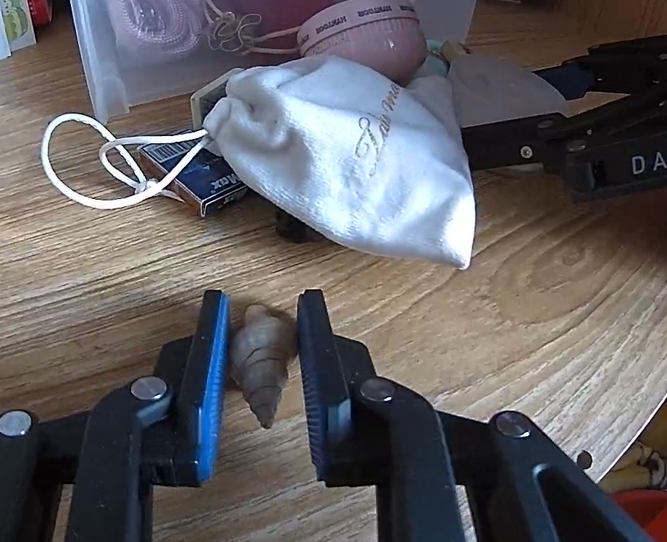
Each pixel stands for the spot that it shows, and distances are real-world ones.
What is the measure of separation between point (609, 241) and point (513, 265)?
0.06 metres

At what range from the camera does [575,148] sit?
0.430 ft

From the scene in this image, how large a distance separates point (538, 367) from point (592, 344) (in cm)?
2.7

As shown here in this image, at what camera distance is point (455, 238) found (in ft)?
0.42

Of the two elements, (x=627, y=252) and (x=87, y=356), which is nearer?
(x=87, y=356)

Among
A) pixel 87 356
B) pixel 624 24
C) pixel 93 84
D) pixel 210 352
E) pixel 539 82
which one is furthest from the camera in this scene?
pixel 624 24

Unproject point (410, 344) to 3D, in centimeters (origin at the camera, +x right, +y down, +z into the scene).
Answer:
(2.4, 2.3, 13.7)

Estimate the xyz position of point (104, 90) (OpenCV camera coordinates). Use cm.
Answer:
(-10.9, -8.4, 18.0)

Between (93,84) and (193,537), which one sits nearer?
(193,537)

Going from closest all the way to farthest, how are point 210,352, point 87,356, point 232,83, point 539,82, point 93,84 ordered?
point 210,352 → point 87,356 → point 232,83 → point 93,84 → point 539,82

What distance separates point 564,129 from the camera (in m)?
0.14

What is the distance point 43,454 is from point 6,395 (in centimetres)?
6.3

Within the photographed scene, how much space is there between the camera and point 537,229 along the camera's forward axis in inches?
6.88

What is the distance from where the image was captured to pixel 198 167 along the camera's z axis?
160 mm

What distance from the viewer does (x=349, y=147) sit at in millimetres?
131

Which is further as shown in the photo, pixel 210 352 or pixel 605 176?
pixel 605 176

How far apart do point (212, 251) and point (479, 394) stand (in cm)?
10.0

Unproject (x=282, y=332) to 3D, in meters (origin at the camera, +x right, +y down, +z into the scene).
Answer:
(-0.013, 0.017, 0.118)

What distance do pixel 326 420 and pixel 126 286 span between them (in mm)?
91

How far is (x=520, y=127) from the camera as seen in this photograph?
15.9cm

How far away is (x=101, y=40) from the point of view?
159 millimetres

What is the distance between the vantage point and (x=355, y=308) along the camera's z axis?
143mm

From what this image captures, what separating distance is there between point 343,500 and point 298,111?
0.375 ft
